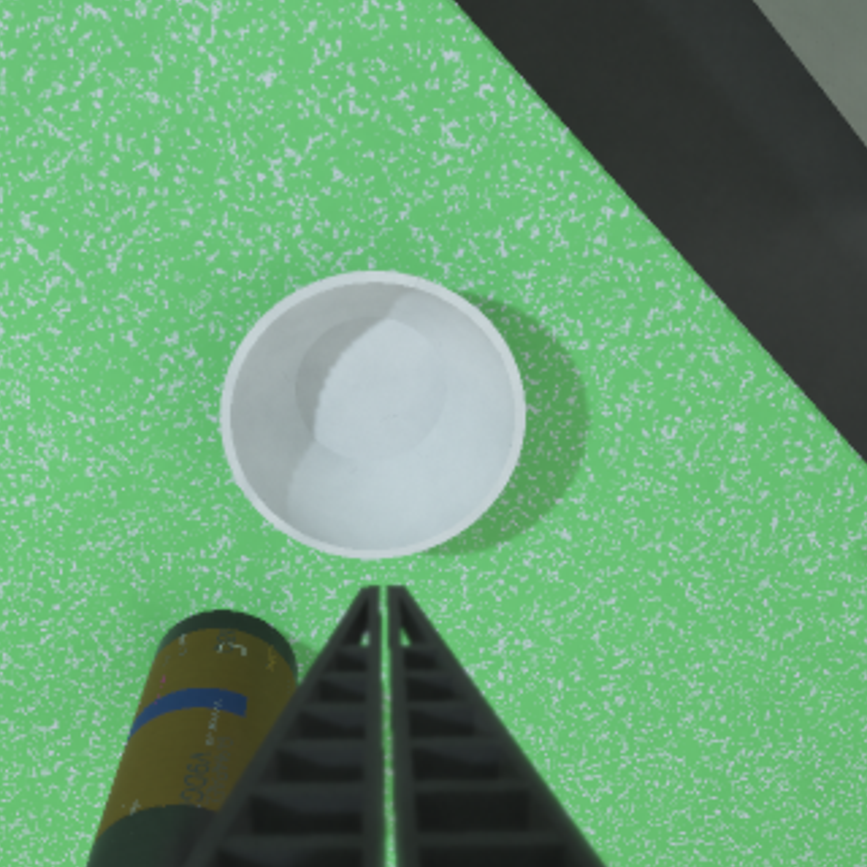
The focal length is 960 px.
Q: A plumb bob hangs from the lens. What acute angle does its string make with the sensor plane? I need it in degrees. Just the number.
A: 68
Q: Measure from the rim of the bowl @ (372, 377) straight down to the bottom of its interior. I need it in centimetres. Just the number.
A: 3.7
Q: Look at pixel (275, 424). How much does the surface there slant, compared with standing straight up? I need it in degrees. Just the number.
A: 37
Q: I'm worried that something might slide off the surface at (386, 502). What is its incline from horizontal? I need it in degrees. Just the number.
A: 56
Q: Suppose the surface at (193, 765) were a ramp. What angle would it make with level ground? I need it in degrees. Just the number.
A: 90
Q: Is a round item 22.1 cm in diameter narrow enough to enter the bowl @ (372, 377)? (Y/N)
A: N
